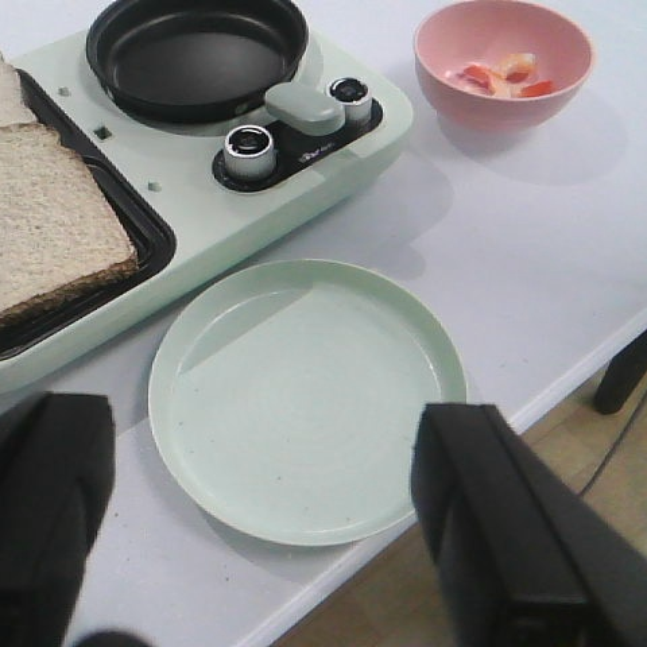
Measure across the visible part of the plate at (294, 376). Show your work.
Actual span ≈ 18.0 cm
Edge pixels: (240, 529), (360, 268)
Span in the image = √((360 − 240)² + (529 − 268)²) = 287 px
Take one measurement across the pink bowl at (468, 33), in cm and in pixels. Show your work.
Actual span ≈ 13.0 cm
Edge pixels: (417, 65), (592, 65)
Span in the image = 592 − 417 = 175 px
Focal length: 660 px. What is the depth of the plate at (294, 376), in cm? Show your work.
Distance = focal length × actual span / span in the image = 660 × 18.0 / 287 = 41.4 cm
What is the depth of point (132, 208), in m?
0.421
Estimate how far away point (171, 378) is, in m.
0.404
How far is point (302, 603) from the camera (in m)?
0.335
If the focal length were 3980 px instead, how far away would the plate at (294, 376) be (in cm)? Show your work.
Distance = focal length × actual span / span in the image = 3980 × 18.0 / 287 = 249.6 cm
